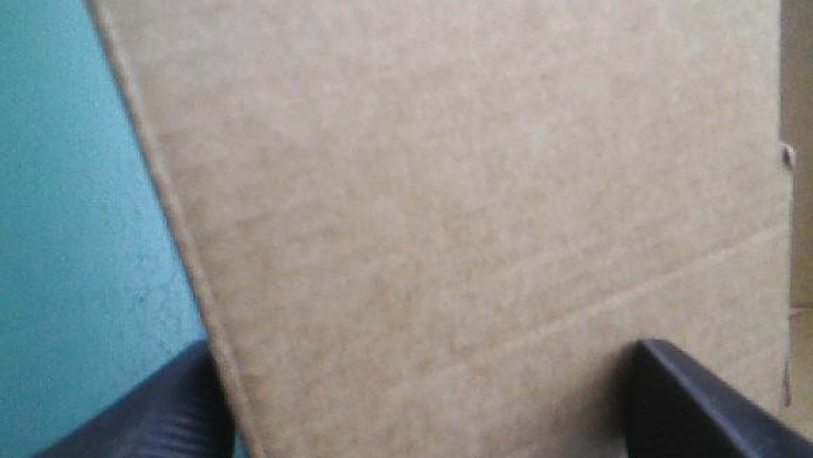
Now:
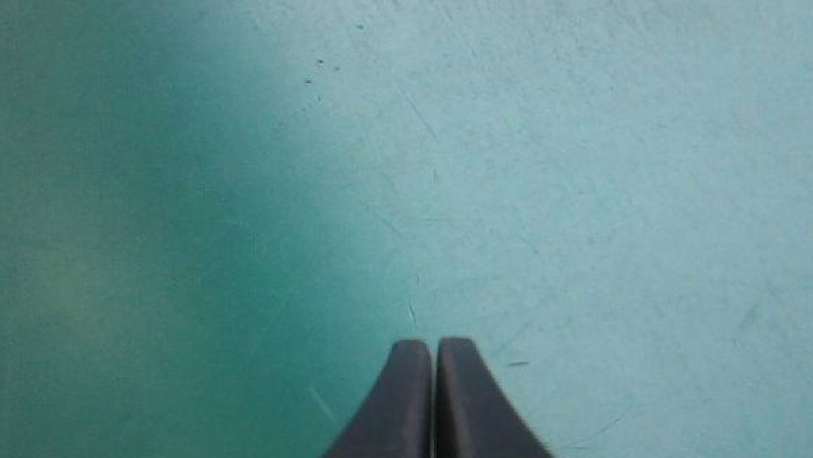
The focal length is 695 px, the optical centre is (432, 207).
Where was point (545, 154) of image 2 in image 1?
out of view
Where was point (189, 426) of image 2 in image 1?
out of view
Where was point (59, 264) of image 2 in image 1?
out of view
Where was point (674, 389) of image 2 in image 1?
out of view
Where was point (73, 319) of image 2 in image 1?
out of view
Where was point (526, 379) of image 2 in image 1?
out of view
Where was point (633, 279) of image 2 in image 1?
out of view
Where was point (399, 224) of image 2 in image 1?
out of view
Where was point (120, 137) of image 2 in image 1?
out of view
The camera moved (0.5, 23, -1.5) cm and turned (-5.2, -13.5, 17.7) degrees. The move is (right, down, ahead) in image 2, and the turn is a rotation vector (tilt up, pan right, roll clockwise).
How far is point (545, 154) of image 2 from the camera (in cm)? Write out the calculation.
Match in image 1: out of view, so can't triangulate
Depth by eye: about 33.9 cm
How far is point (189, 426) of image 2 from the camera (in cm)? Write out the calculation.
Match in image 1: out of view, so can't triangulate
Depth by eye: about 30.2 cm
